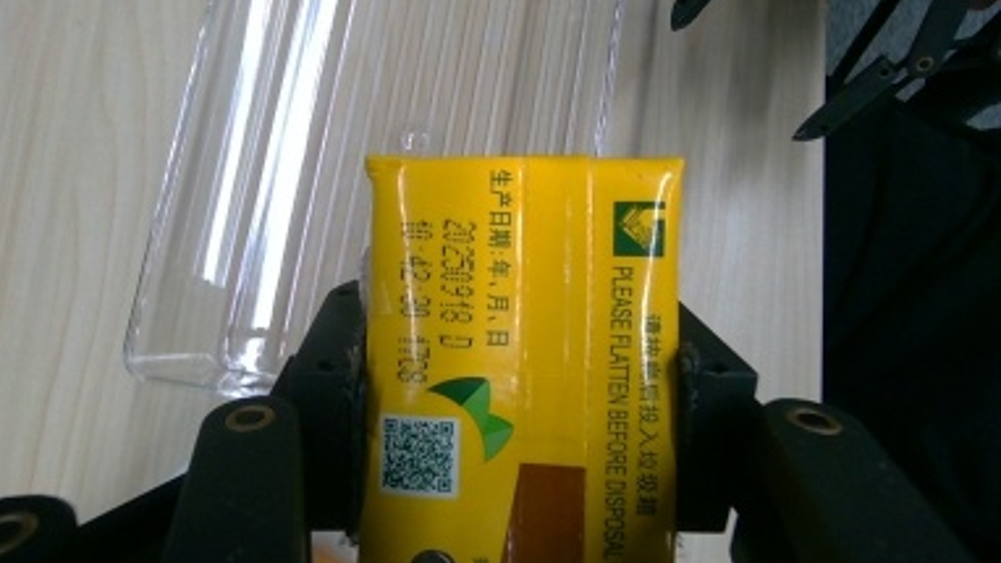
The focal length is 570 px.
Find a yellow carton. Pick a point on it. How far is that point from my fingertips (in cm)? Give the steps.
Where the fingertips would meet: at (494, 323), depth ≈ 11.4 cm
Yellow carton: at (525, 273), depth ≈ 7.8 cm
Forward = object depth - fingertip depth = 7.8 - 11.4 = -3.6 cm
Right of the fingertips ≈ 0.1 cm
Down from the fingertips ≈ -0.9 cm
Distance = sqrt(forward^2 + right^2 + down^2) = sqrt((-3.6)^2 + 0.1^2 + (-0.9)^2) = 3.7 cm
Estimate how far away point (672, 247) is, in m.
0.08
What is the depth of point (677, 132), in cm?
28.7
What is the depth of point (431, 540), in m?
0.08
